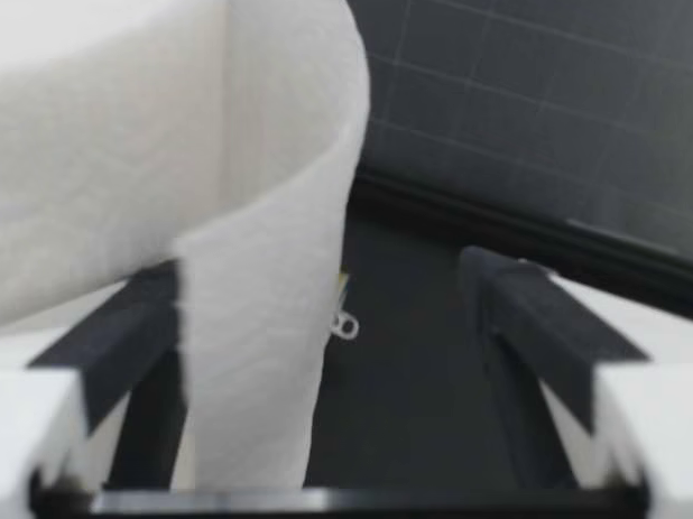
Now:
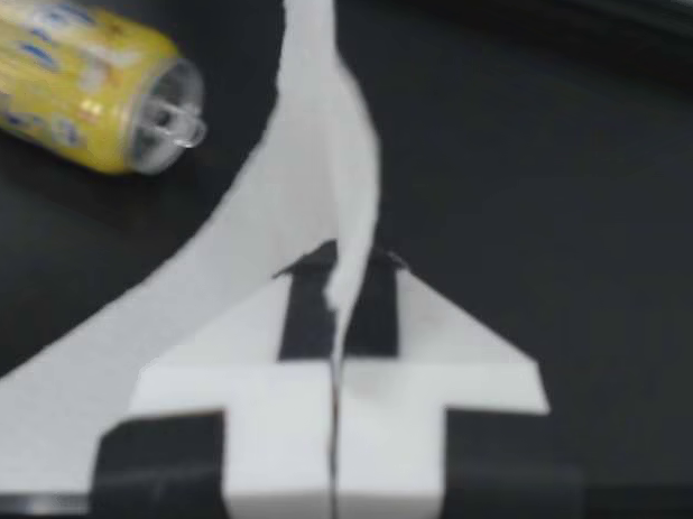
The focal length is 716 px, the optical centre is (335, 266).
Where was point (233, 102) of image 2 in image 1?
[356, 299]
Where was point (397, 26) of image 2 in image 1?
[454, 246]
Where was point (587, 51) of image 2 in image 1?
[587, 264]
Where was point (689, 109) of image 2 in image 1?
[665, 302]
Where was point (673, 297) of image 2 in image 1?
out of view
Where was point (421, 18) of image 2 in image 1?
[468, 241]
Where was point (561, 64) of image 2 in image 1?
[573, 273]
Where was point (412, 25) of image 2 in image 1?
[464, 245]
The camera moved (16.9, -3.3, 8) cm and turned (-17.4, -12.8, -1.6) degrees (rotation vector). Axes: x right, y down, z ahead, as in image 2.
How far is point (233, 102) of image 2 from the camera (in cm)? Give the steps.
Same point in image 1: (356, 299)
Lens distortion: small
Corrected for the turn = (356, 299) rotated by (17.4, 12.8, 1.6) degrees = (527, 77)
Parallax in x = 527 - 233 = 294 px
Pixels from centre = 527 - 335 = 192 px
Depth = (focal length · move right - pixels from centre · move ahead) / parallax = (716 · 16.9 - 192 · 8) / 294 = (12100.4 - 1536) / 294 = 10564.4 / 294 = 35.9 cm
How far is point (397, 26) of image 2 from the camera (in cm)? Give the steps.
Same point in image 1: (454, 246)
Lens distortion: small
Corrected for the turn = (454, 246) rotated by (17.4, 12.8, 1.6) degrees = (646, 15)
Parallax in x = 646 - 397 = 249 px
Pixels from centre = 646 - 335 = 311 px
Depth = (focal length · move right - pixels from centre · move ahead) / parallax = (716 · 16.9 - 311 · 8) / 249 = (12100.4 - 2488) / 249 = 9612.4 / 249 = 38.6 cm
